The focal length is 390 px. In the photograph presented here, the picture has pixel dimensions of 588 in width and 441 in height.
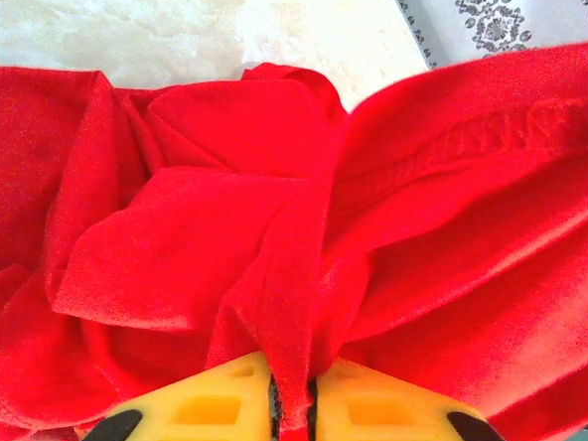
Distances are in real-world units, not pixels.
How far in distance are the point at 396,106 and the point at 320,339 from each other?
0.048 m

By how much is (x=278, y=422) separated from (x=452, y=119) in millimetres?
68

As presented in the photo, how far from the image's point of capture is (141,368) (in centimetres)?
16.7

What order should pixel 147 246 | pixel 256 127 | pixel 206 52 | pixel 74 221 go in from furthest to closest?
pixel 206 52
pixel 256 127
pixel 74 221
pixel 147 246

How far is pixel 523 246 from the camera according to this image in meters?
0.077

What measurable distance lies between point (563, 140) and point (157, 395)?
0.286 feet

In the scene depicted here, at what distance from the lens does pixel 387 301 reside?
0.090 m

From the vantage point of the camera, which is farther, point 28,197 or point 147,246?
point 28,197

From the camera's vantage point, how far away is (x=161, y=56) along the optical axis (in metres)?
0.315

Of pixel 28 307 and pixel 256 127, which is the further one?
pixel 256 127

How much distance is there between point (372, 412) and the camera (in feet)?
0.231

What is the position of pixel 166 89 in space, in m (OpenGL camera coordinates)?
(-0.089, 0.091, -0.274)

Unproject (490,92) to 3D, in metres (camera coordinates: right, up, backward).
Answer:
(0.035, 0.023, -0.070)

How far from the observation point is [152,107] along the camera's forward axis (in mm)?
247

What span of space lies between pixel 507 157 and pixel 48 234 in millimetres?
191

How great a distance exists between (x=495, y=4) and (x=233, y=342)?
2.141 feet

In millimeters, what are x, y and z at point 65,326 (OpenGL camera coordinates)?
(-104, -48, -175)

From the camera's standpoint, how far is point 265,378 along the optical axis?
7.5 centimetres

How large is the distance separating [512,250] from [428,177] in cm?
2.2

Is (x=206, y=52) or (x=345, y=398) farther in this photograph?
(x=206, y=52)

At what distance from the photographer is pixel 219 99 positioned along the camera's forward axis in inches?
11.36

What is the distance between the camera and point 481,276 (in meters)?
0.082

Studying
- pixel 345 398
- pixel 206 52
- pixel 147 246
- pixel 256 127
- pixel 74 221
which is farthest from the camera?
pixel 206 52
